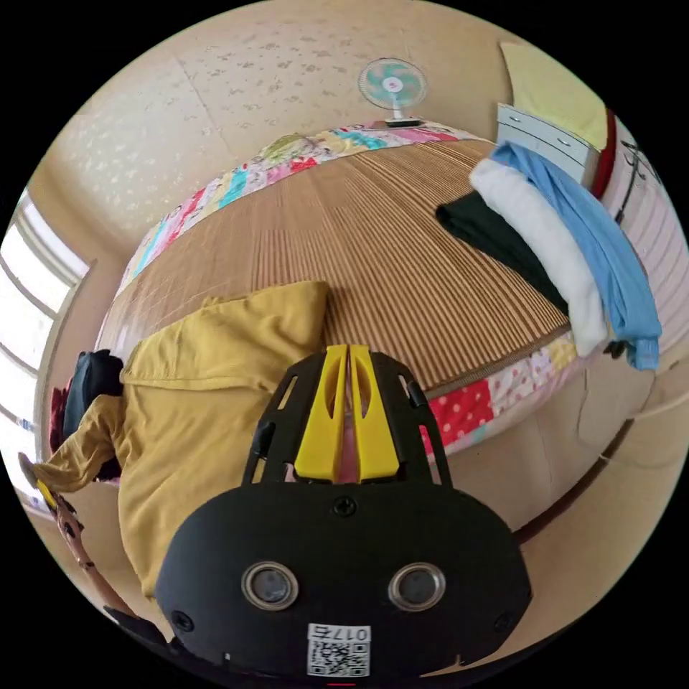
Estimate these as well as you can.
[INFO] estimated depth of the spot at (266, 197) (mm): 476
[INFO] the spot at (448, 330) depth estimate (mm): 202
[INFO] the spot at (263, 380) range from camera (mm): 200
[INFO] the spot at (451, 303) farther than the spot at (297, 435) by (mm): 146
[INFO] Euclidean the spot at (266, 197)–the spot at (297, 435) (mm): 679
